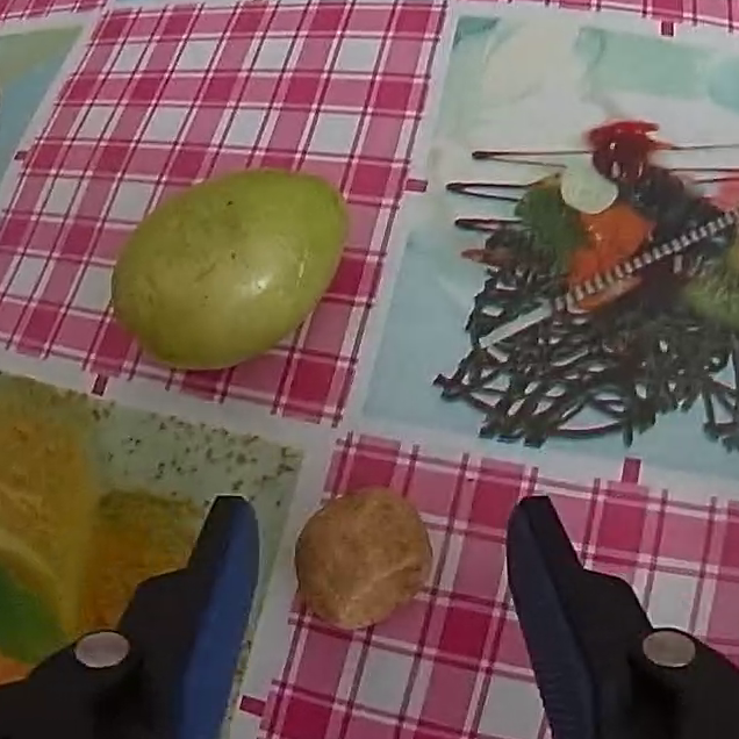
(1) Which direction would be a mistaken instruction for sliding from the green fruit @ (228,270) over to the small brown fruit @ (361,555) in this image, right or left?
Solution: left
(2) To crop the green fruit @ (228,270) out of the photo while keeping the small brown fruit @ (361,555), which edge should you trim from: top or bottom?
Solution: top
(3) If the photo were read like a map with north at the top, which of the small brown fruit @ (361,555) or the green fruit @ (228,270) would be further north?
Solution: the green fruit
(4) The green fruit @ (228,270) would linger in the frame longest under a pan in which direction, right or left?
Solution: left
